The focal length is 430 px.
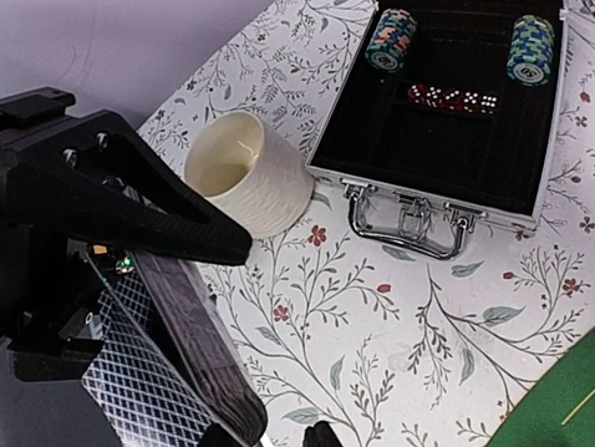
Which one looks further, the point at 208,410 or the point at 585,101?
the point at 585,101

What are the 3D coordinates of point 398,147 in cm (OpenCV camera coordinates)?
(8.9, -6.6, 36.2)

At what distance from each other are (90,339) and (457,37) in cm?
39.3

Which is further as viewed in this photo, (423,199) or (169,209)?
(423,199)

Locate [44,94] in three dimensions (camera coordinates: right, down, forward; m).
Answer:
(-0.095, -0.049, 0.135)

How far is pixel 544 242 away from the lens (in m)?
0.29

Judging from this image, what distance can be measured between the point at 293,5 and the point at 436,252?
40.4 cm

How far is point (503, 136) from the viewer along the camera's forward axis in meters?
0.31

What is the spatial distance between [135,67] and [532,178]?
0.57 metres

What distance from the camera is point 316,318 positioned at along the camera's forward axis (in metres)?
0.36

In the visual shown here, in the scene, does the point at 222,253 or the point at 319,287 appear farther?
the point at 319,287

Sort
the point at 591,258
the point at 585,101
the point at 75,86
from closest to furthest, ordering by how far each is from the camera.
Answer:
the point at 591,258
the point at 585,101
the point at 75,86

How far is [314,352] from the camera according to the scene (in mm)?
345

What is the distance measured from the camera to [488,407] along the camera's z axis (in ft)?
0.86

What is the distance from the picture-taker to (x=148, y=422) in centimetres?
10.4

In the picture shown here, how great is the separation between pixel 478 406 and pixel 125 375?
25.2 cm

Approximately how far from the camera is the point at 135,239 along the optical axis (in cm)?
11.6

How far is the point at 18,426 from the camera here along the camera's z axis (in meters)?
0.50

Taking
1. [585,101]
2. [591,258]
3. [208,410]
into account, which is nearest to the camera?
[208,410]

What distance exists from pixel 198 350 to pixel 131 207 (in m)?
0.05

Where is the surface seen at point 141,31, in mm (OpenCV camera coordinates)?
(-230, -289, 563)

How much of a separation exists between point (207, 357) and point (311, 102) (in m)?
0.39

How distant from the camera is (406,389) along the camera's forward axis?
0.978ft
